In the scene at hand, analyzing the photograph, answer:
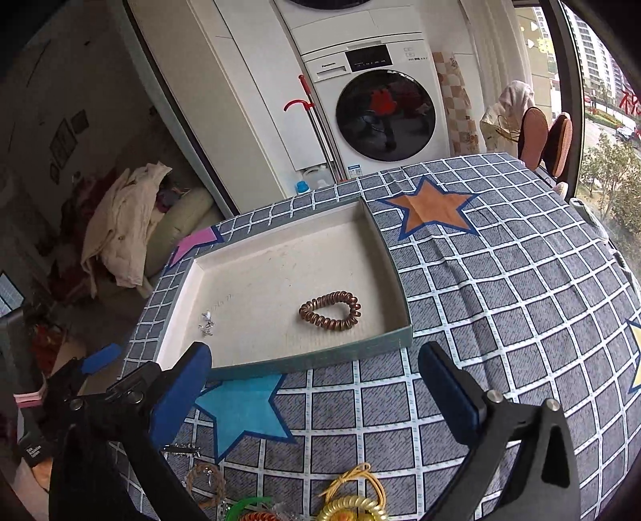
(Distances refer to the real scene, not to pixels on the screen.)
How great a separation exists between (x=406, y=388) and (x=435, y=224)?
209 mm

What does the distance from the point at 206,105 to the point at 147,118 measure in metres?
1.327

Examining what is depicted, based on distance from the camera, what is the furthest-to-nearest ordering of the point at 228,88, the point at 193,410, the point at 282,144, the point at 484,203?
the point at 282,144
the point at 228,88
the point at 484,203
the point at 193,410

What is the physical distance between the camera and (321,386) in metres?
0.201

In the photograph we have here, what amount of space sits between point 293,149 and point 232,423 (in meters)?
1.300

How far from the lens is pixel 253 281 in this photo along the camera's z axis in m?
0.329

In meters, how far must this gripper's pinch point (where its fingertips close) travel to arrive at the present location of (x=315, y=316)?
0.101

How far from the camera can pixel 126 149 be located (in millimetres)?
1274

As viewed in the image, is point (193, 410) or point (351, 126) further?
point (351, 126)

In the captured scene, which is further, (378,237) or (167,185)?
(167,185)

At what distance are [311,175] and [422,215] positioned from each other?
111.9cm

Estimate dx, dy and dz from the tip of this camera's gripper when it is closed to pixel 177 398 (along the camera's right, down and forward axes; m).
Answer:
(-0.050, 0.008, -0.059)

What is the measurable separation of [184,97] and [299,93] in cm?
54.4

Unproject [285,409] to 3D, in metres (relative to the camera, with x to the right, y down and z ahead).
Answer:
(-0.025, 0.121, 0.195)

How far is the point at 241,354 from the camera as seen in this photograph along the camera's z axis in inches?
9.92

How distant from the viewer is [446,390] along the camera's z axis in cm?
7.5

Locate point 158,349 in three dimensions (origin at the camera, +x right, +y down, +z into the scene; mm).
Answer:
(-197, 96, 258)

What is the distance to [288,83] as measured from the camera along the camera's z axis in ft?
3.041

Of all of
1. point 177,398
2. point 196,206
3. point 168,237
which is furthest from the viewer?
point 196,206

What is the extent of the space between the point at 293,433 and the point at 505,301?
22.8cm

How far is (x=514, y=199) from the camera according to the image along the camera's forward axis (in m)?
0.259

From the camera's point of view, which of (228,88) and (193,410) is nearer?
(193,410)

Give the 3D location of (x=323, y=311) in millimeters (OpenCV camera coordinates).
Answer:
(10, 39, 255)

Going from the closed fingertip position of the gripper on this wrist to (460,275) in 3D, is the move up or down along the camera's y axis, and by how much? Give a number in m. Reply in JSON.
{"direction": "up", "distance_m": 0.035}

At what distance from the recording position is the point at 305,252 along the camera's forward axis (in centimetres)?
33.3

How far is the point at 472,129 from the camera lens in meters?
0.946

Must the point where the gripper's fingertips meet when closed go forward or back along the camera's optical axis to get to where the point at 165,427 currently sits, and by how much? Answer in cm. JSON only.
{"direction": "back", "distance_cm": 7.1}
